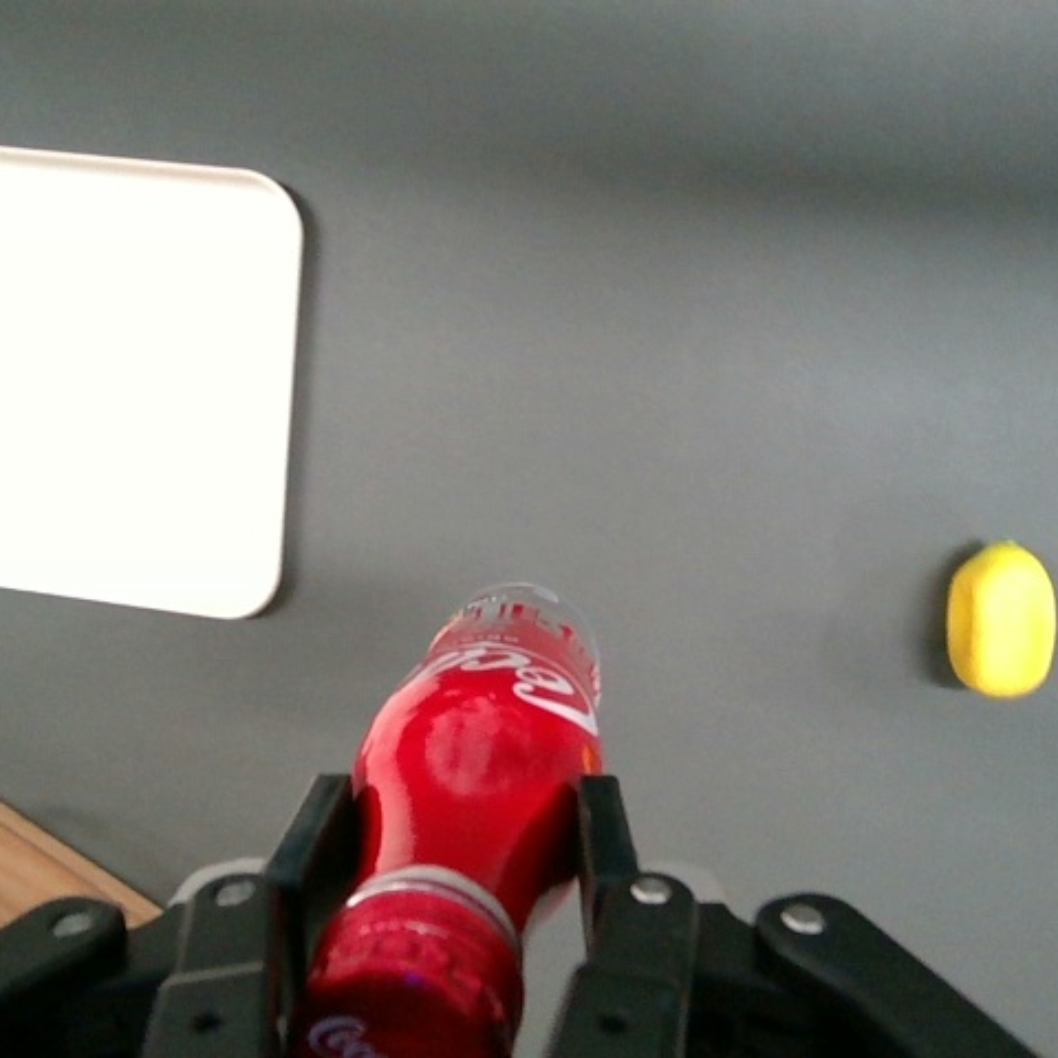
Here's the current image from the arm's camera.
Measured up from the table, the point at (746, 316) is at 0 centimeters.
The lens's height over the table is 51 centimeters.
